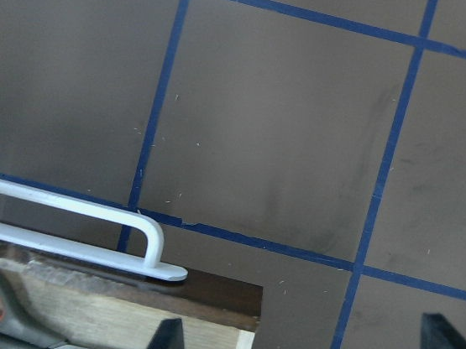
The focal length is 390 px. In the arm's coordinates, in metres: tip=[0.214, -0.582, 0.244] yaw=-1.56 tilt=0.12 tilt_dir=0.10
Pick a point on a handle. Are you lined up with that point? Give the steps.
Handle: at (101, 210)
Where the gripper would land: (286, 241)
Gap right in the image ≈ -0.123 m
Gap up in the image ≈ 0.043 m
Image right, in the arm's axes = (cos(yaw), sin(yaw)) = (cos(-1.56), sin(-1.56)) = (0.011, -1.000)
Image up, in the arm's axes = (-sin(yaw), cos(yaw)) = (1.000, 0.011)
Move = gap right × image right + gap up × image up = -0.123 × (0.011, -1.000) + 0.043 × (1.000, 0.011) = (0.042, 0.123) m
New position = tip + move = (0.214, -0.582) + (0.042, 0.123) = (0.256, -0.459) m
Distance to move = √(0.042² + 0.123²) = 0.130 m
Lined up (within 0.02 m)? 0.130 ≥ 0.02, so no
